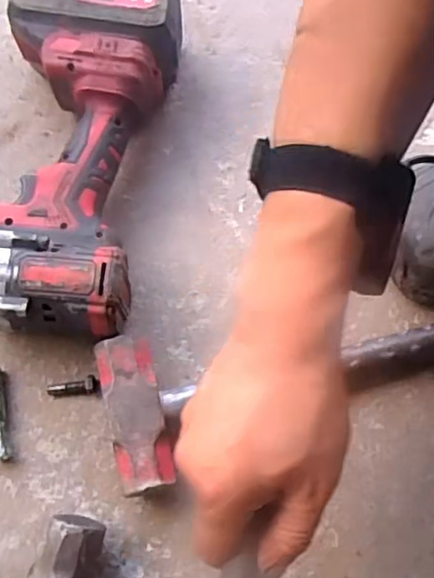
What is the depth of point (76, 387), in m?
0.44
